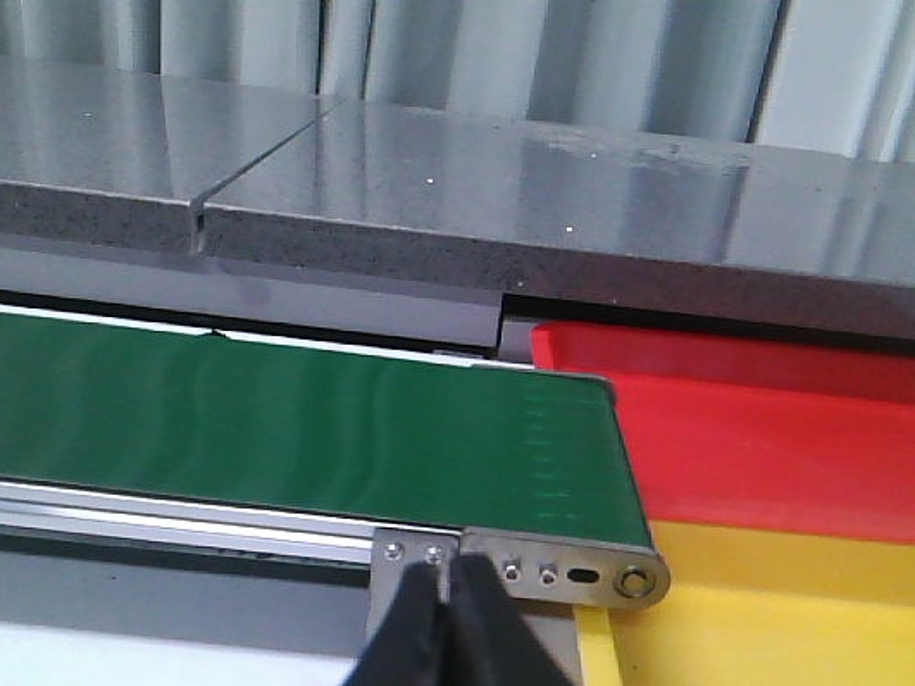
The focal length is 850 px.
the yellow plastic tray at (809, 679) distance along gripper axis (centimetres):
20.1
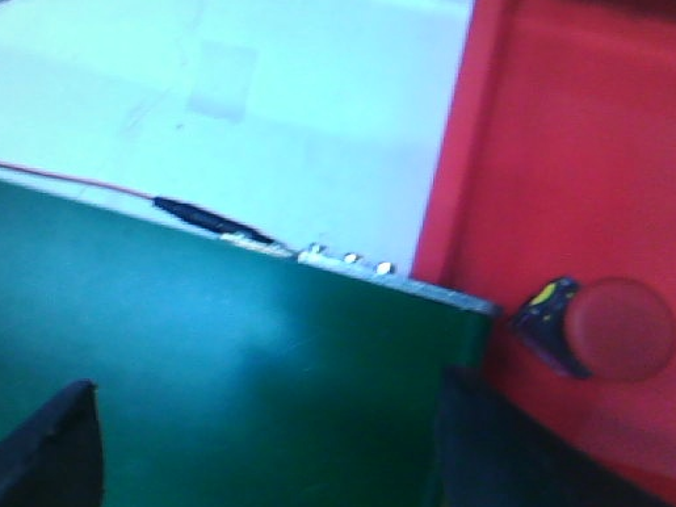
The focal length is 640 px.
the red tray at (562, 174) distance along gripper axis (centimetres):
21.0
